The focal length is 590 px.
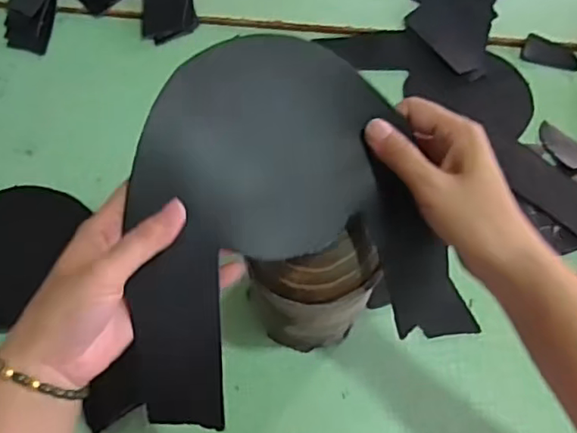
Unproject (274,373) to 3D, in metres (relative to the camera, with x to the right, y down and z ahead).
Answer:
(-0.013, 0.140, 0.519)

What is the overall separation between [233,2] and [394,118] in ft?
1.412

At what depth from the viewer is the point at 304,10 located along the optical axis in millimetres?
737

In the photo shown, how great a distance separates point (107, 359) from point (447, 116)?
9.93 inches

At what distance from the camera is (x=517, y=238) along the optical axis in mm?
348

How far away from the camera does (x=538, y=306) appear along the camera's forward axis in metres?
0.350

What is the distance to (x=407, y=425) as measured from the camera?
19.71 inches

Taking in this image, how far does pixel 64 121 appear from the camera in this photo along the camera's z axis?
0.652m

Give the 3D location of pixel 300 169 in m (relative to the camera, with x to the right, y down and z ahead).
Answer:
(0.007, -0.030, 0.382)

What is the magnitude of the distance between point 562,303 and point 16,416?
307 mm

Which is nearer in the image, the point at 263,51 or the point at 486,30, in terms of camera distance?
the point at 263,51

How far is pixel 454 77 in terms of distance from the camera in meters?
0.689

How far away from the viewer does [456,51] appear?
2.300 ft

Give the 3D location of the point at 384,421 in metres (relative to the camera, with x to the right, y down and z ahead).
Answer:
(0.080, 0.175, 0.502)

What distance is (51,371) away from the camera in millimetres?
317

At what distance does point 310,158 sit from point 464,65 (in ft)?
1.267

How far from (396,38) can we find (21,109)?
0.443 metres

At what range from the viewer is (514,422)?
0.505 m

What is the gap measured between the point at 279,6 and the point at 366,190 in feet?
1.414
